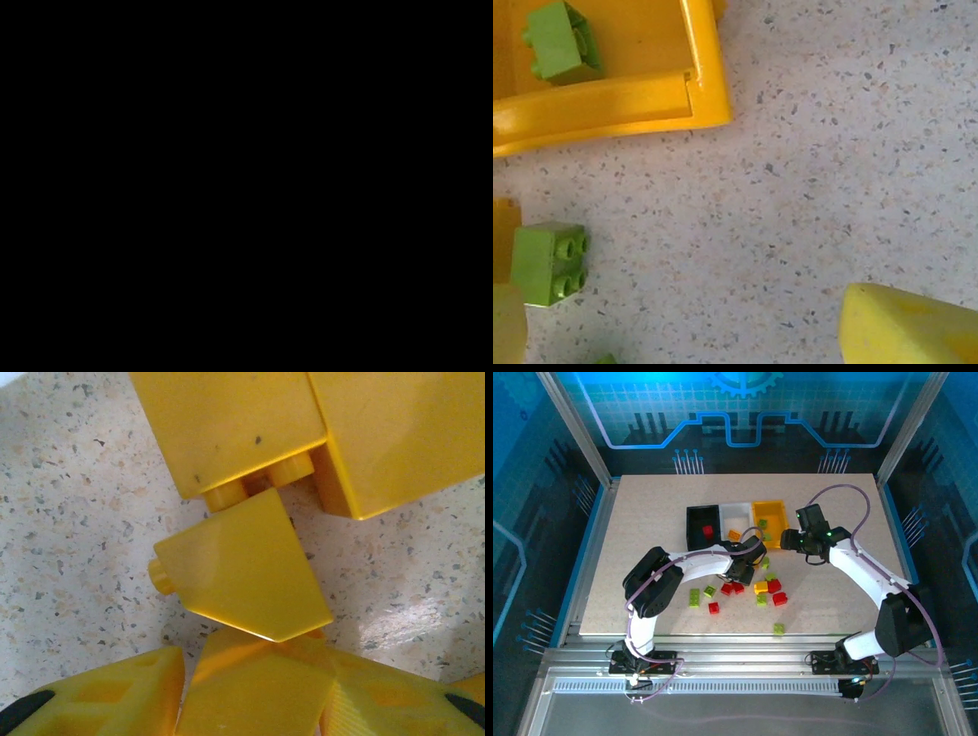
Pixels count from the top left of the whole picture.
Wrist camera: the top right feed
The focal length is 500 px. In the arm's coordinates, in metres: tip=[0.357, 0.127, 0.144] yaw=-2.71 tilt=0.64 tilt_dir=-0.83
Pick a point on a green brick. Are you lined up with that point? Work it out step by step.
Green brick: pixel (549, 263)
Going straight down, the gripper lands at: (745, 246)
Gap right in the picture ≈ -0.079 m
Gap up in the picture ≈ -0.006 m
Picture right, in the arm's axes = (cos(yaw), sin(yaw)) = (cos(-2.71), sin(-2.71)) = (-0.908, -0.418)
Picture up, in the arm's axes = (-sin(yaw), cos(yaw)) = (0.418, -0.908)
Move = gap right · picture right + gap up · picture up = -0.079 · (-0.908, -0.418) + (-0.006) · (0.418, -0.908) = (0.069, 0.038) m
Goal = tip + move = (0.357, 0.127) + (0.069, 0.038) = (0.426, 0.165) m
Length of the move = √(0.069² + 0.038²) = 0.079 m
Lined up (within 0.02 m)? 0.079 ≥ 0.02, so no
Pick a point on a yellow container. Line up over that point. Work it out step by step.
Yellow container: pixel (597, 110)
Going straight down, the gripper lands at: (745, 246)
Gap right in the picture ≈ -0.054 m
Gap up in the picture ≈ 0.057 m
Picture right, in the arm's axes = (cos(yaw), sin(yaw)) = (cos(-2.71), sin(-2.71)) = (-0.908, -0.418)
Picture up, in the arm's axes = (-sin(yaw), cos(yaw)) = (0.418, -0.908)
Move = gap right · picture right + gap up · picture up = -0.054 · (-0.908, -0.418) + 0.057 · (0.418, -0.908) = (0.073, -0.029) m
Goal = tip + move = (0.357, 0.127) + (0.073, -0.029) = (0.430, 0.098) m
Length of the move = √(0.073² + (-0.029)²) = 0.079 m
Lined up already (within 0.02 m)? 0.079 ≥ 0.02, so no
